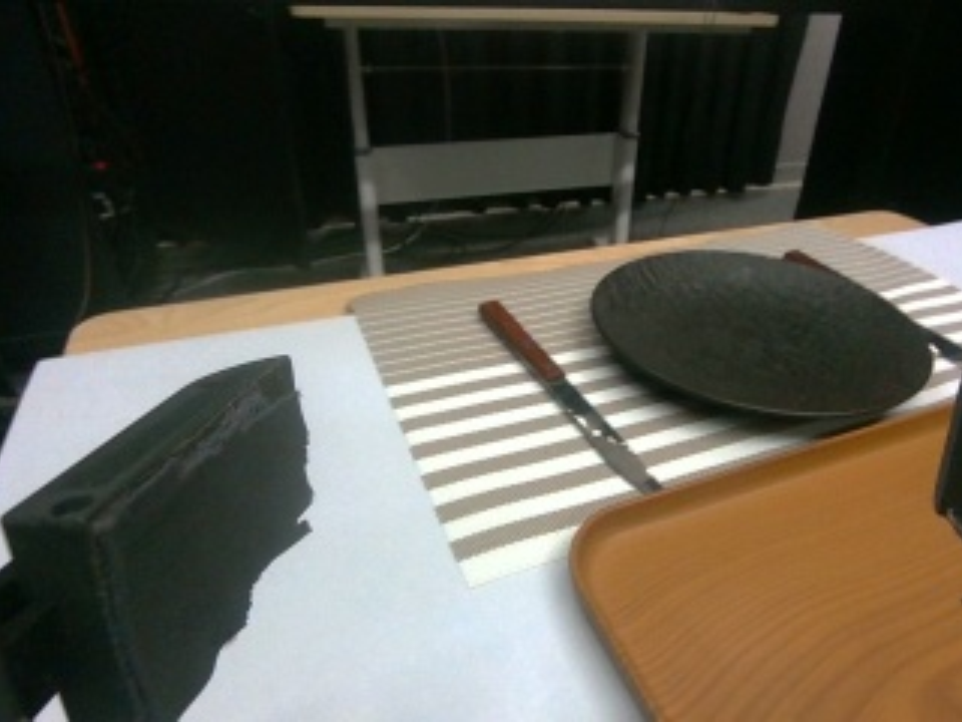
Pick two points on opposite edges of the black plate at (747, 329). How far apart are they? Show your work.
Physical span ≈ 20.2 cm
Edge pixels: (595, 301), (931, 368)
Apparent span = √((931 - 595)² + (368 - 301)²) = 343 px
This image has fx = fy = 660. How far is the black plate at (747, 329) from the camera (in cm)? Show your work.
Distance = focal length · physical span / apparent span = 660 · 20.2 / 343 = 38.9 cm
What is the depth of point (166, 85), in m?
1.56
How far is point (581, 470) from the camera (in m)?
0.32
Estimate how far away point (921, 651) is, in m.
0.24
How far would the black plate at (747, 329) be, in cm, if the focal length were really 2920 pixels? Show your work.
Distance = focal length · physical span / apparent span = 2920 · 20.2 / 343 = 172.0 cm
